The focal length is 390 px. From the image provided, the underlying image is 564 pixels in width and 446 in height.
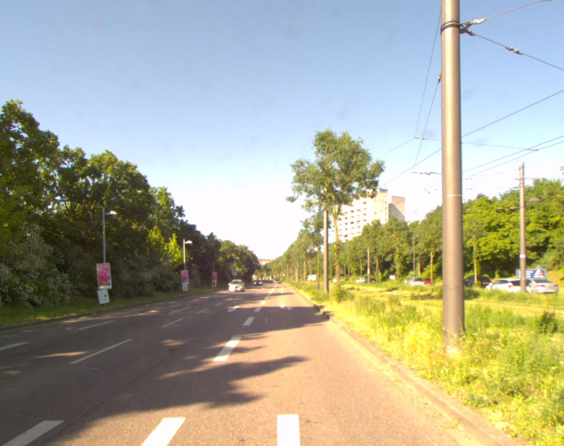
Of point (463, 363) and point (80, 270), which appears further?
point (80, 270)

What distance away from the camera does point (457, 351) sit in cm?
585

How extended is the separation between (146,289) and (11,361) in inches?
1086

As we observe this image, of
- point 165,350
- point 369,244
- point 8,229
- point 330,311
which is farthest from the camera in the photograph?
point 369,244

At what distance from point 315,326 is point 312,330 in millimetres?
1114

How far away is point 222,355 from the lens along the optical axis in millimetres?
8413

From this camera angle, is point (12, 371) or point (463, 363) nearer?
point (463, 363)

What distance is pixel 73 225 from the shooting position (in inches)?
1152

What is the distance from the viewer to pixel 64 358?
8630mm

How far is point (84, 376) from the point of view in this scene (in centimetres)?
684

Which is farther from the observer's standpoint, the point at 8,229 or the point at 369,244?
the point at 369,244

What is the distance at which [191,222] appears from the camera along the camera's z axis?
6066 centimetres

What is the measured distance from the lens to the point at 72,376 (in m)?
6.81

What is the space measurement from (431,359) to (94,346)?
8599mm

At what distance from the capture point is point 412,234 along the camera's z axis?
162 ft

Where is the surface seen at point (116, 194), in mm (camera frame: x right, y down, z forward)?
(-11837, -1934, 28499)

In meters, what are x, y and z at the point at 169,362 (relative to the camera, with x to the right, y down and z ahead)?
(-2.36, 2.94, 7.89)

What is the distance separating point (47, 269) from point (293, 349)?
21.7 m

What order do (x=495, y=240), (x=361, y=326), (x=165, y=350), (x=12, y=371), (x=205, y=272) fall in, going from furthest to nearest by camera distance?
1. (x=205, y=272)
2. (x=495, y=240)
3. (x=361, y=326)
4. (x=165, y=350)
5. (x=12, y=371)

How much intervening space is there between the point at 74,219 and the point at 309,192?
71.2 feet

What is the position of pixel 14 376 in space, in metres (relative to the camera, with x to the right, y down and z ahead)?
(-5.11, 2.92, 7.01)

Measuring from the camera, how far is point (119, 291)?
30.6m

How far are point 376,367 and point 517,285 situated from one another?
26305 mm
